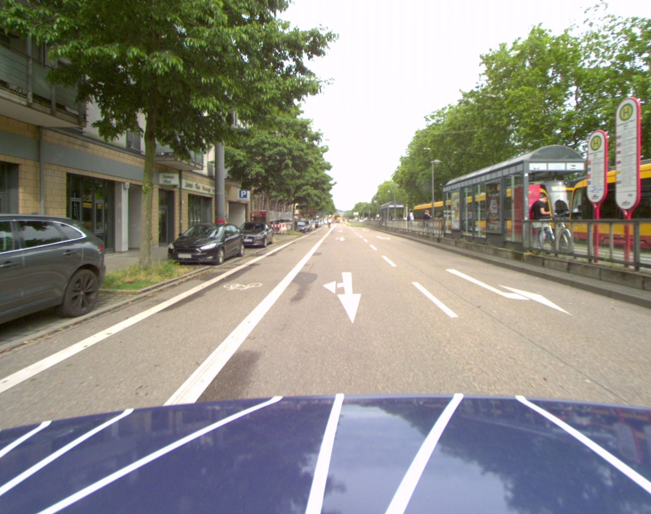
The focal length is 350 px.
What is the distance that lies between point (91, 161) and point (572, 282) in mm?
15327

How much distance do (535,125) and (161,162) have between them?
93.2 ft

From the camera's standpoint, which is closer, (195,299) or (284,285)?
(195,299)

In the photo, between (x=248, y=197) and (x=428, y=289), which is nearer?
(x=428, y=289)

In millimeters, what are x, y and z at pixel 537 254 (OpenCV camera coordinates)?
(5868, -78, 9485)

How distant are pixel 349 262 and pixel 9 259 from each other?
1037cm

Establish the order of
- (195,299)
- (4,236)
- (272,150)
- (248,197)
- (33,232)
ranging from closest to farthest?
(4,236), (33,232), (195,299), (272,150), (248,197)

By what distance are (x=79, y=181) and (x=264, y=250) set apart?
8718mm

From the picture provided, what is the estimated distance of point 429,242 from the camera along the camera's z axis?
20.2m

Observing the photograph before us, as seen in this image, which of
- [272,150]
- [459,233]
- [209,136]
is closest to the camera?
[209,136]

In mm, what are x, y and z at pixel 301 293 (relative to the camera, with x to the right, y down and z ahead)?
(-524, 817, 8280)

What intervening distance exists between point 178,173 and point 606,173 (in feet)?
62.5

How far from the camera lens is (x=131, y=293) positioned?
320 inches

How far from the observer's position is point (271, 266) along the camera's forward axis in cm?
1317

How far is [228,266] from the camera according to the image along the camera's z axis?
13062mm

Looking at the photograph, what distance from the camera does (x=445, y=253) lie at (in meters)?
15.7

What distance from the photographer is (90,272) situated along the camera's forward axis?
6.17 m

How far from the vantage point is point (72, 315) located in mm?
5876

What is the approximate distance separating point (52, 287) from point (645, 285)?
374 inches

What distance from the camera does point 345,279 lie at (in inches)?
389

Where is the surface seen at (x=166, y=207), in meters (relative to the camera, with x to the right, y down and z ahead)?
(-8.49, -2.72, 19.20)

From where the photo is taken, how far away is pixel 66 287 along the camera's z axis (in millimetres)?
5704

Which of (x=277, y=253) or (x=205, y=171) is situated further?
(x=205, y=171)
